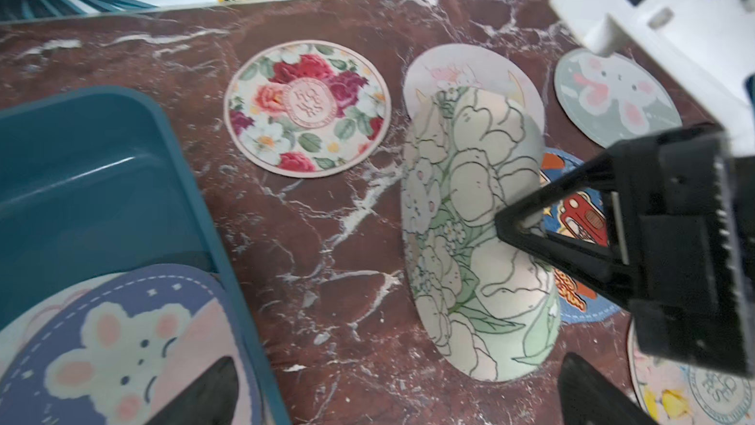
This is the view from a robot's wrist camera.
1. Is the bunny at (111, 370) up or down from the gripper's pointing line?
down
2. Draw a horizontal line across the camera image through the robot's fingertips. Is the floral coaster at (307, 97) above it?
yes
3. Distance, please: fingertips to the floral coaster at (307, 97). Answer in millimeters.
323
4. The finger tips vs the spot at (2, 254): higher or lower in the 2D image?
lower
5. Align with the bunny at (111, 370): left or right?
left
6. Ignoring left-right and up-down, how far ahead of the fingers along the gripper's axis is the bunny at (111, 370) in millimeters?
83
